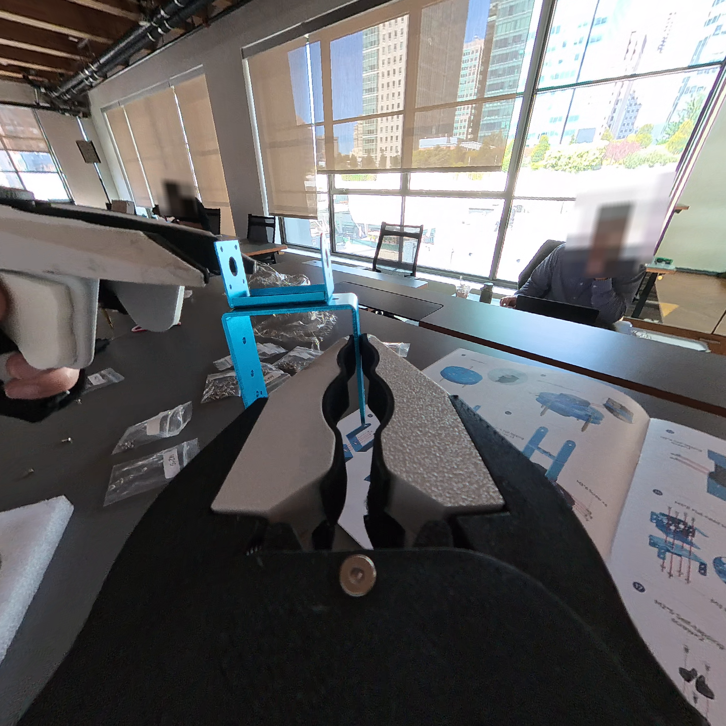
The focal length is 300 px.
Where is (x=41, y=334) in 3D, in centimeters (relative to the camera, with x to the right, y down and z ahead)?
(-12.3, -1.1, 11.6)

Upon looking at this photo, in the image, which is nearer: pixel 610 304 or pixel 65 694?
pixel 65 694

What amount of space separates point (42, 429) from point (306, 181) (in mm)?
4866

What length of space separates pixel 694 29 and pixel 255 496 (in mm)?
3677

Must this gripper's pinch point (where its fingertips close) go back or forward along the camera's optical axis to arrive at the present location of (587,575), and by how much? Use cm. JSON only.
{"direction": "back", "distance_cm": 10.0}

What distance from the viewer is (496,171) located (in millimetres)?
2984

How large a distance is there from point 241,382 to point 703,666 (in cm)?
24.9

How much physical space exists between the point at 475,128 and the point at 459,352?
353.8 cm

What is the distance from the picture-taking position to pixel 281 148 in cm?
434.1

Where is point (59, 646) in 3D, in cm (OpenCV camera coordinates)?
(-14.7, 13.7, 14.7)

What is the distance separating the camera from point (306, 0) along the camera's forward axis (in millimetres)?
3218

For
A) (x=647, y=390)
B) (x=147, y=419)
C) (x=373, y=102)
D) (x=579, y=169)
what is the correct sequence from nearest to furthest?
(x=147, y=419), (x=647, y=390), (x=579, y=169), (x=373, y=102)

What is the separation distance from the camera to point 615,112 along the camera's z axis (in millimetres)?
2363

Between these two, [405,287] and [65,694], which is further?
[405,287]

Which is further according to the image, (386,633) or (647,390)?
(647,390)

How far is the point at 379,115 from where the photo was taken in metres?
3.448

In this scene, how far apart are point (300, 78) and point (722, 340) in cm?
491.7

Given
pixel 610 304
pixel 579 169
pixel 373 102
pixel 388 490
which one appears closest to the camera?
pixel 388 490

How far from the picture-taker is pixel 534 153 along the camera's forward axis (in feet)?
9.050

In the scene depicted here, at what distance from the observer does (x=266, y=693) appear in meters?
0.039

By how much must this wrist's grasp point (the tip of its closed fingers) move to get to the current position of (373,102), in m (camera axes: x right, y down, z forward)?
(0.123, -2.915, 3.268)

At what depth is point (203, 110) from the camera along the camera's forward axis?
15.933ft

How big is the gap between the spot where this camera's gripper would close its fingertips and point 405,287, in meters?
0.550

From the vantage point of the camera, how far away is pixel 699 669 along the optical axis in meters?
0.139

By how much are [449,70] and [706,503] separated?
13.034ft

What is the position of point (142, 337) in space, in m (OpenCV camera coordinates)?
(-0.320, -0.037, 0.443)

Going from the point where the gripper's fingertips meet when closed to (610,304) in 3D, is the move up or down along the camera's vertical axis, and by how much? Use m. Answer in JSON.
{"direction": "up", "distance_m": 0.281}
